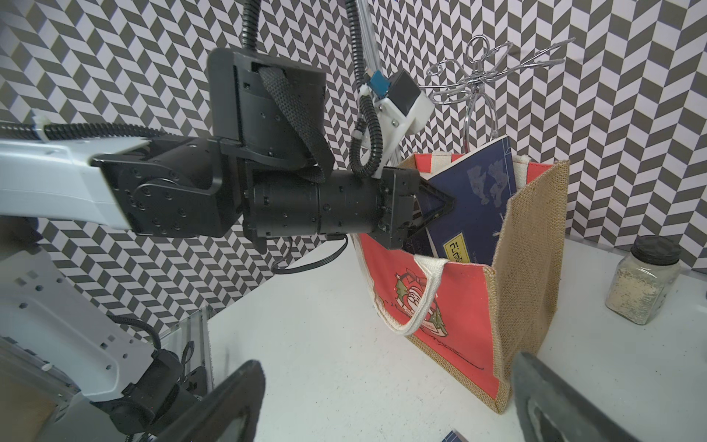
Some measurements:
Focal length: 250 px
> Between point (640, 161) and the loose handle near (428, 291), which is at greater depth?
It would be point (640, 161).
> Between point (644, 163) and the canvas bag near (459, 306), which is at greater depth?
It would be point (644, 163).
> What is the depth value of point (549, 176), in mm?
Depth: 255 mm.
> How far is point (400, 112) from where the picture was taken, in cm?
I'd say 23.2 cm.
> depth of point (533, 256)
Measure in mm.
Estimated at 266 mm.
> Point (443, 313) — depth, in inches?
11.2 in, roughly.
